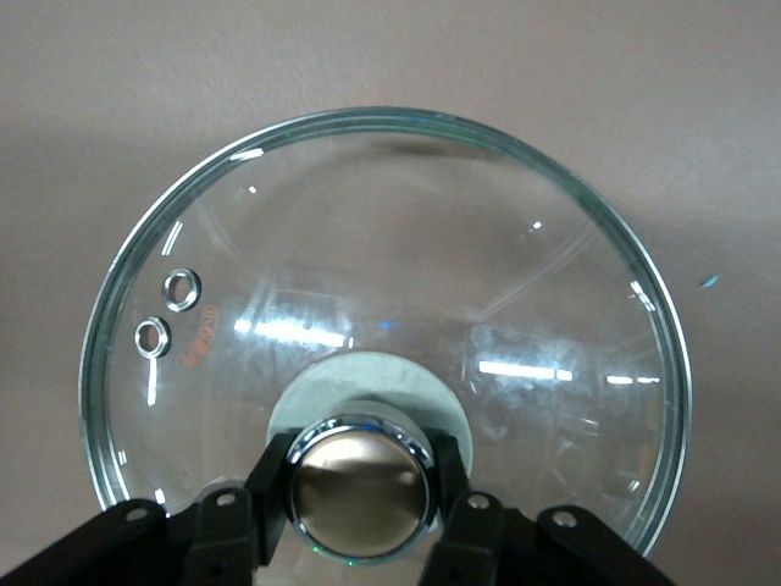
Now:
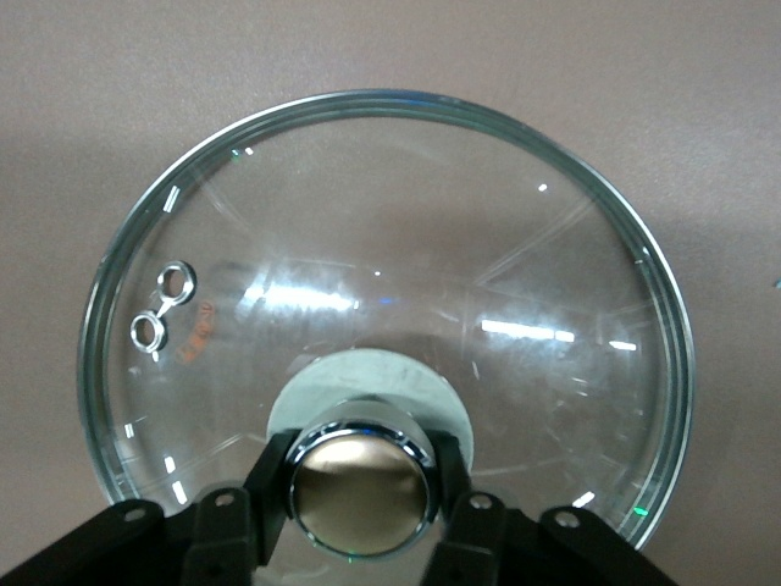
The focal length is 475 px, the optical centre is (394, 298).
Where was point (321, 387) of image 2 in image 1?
moved
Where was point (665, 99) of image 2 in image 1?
[616, 142]
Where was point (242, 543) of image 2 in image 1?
on the gripper
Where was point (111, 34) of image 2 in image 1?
[200, 90]
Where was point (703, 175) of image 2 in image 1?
[645, 199]
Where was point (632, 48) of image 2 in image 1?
[591, 104]
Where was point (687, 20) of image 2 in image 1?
[632, 85]
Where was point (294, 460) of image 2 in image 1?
moved
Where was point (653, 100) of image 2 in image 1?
[607, 143]
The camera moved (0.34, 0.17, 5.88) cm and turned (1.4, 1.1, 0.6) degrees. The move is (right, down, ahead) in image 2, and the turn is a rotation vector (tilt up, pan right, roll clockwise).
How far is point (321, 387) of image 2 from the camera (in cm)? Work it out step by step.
Match in image 1: it moved, so can't triangulate
Depth ≈ 15.8 cm
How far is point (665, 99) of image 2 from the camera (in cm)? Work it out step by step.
Match in image 1: (616, 142)
Lens distortion: small
Without the rotation = (616, 142) rotated by (-1.4, -1.1, -0.6) degrees = (602, 154)
Disparity in x = 602 - 665 = -63 px
Pixels from centre = 602 - 394 = 208 px
Depth = (focal length × move right - pixels from centre × move ahead) / disparity = (475 × 0.34 - 208 × 5.88) / (-63) = (161.5 - 1223.04) / (-63) = -1061.54 / (-63) = 16.8 cm
